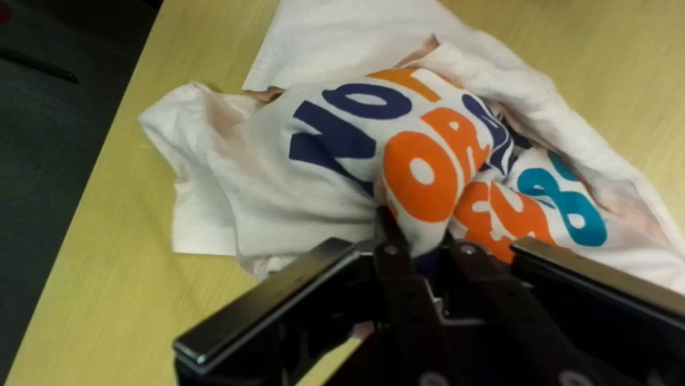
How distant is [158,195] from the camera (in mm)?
314

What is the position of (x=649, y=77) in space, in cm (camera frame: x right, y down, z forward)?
(20.0, -7.6, 25.7)

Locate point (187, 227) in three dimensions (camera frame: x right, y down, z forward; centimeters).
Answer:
(-11.8, 2.5, 29.6)

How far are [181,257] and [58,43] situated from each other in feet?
3.890

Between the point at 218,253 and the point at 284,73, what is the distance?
144 mm

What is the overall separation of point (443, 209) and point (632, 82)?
8.06 inches

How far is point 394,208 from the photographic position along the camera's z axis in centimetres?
15.1

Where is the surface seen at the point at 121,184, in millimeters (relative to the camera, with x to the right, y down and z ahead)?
(-180, -8, 318)

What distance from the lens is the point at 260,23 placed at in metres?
0.293

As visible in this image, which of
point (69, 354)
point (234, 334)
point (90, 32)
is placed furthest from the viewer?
point (90, 32)

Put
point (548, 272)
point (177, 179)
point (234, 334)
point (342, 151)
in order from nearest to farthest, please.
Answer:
point (234, 334)
point (548, 272)
point (342, 151)
point (177, 179)

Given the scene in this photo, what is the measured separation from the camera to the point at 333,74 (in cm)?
24.8

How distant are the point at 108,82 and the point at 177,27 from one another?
1003 millimetres

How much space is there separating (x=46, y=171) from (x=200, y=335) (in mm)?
1377

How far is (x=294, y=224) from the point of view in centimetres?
18.1

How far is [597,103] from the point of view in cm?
26.2

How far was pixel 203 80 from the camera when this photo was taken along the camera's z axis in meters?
0.302

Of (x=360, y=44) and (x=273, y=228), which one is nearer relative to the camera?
(x=273, y=228)

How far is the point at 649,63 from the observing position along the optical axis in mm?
256

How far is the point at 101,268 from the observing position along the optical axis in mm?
326

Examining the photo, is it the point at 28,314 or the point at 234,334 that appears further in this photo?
the point at 28,314

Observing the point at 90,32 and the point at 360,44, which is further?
the point at 90,32

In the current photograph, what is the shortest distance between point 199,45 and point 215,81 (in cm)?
3.0
